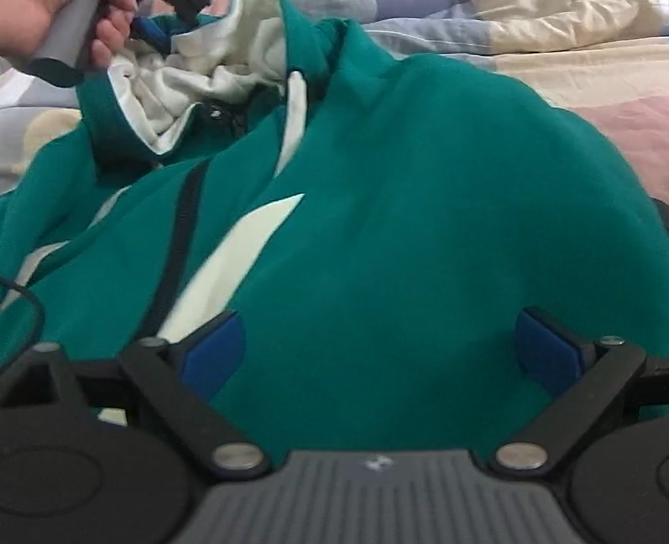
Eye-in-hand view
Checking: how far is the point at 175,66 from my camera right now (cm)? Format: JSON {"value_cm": 41.2}
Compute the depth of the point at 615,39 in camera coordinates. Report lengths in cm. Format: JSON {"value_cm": 46.9}
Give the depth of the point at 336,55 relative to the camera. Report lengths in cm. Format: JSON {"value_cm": 38.7}
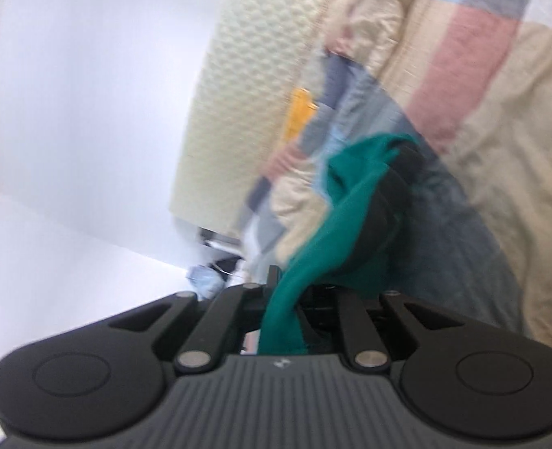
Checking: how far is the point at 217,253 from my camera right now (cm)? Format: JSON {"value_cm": 178.1}
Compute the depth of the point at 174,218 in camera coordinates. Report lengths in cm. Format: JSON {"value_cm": 163.9}
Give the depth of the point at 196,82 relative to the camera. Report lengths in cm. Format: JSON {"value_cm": 117.4}
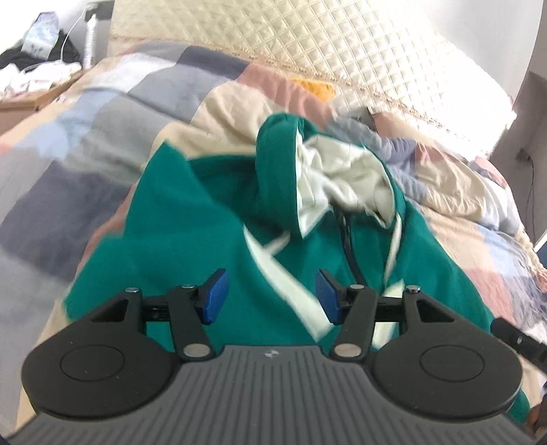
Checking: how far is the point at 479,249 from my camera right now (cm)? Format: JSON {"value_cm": 50.2}
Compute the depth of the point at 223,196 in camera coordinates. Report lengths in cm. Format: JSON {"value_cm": 34.4}
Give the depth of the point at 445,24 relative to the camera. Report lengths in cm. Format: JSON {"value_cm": 68.0}
